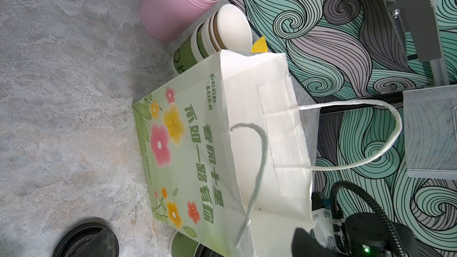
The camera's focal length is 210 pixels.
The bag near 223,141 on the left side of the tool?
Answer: No.
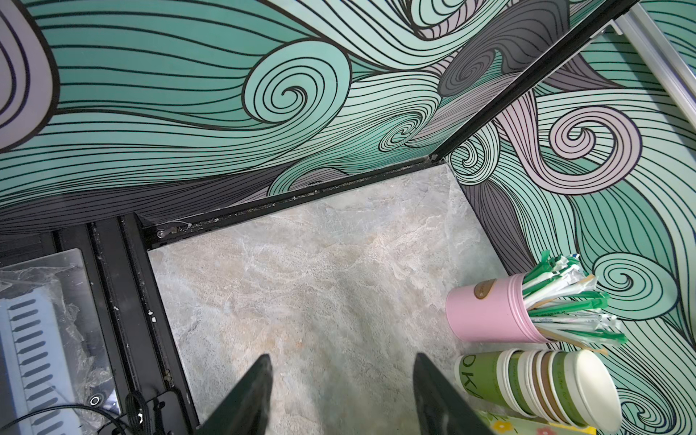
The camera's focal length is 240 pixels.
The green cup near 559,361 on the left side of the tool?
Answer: No.
